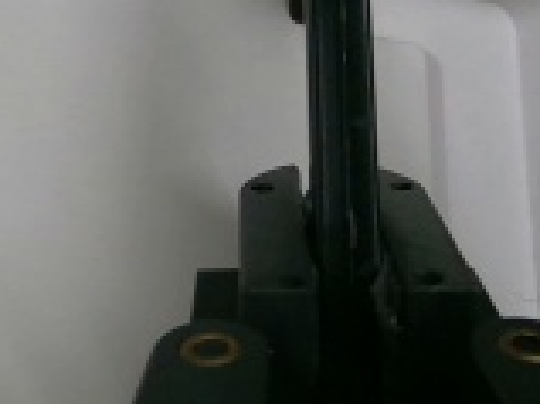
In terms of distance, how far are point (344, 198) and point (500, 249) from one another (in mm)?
142

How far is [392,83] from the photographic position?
212 millimetres

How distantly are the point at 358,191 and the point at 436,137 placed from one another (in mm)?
134

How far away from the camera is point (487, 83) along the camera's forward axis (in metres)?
0.22

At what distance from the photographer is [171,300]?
0.17m

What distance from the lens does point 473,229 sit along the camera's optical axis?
0.696 ft

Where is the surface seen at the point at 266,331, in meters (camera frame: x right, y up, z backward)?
(0.000, -0.013, -0.077)

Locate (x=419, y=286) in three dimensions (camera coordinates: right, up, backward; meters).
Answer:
(0.015, -0.009, -0.076)

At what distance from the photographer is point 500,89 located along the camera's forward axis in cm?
22.4

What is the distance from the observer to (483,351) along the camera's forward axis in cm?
7.0

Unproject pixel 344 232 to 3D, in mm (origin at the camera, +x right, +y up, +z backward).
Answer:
(9, -3, -85)

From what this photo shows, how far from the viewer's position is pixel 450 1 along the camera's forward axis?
225 mm

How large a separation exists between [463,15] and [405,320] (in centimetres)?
17.0

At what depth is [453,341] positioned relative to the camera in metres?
0.08

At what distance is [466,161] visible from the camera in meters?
0.21
